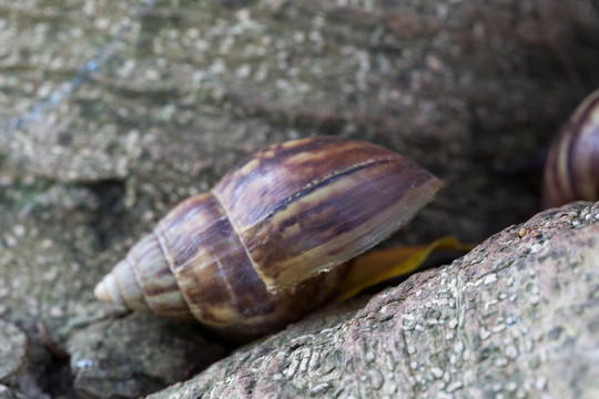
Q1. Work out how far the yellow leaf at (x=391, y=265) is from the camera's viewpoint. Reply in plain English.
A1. Its depth is about 19.2 centimetres.

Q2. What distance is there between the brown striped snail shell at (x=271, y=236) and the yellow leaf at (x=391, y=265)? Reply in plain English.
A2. ~3.8 centimetres

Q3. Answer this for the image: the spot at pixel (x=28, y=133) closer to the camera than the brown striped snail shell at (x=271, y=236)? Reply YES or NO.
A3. NO

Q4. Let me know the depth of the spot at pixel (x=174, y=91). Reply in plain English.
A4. It's 20.5 centimetres away.

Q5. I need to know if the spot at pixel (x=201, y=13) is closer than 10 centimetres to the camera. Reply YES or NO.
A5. NO

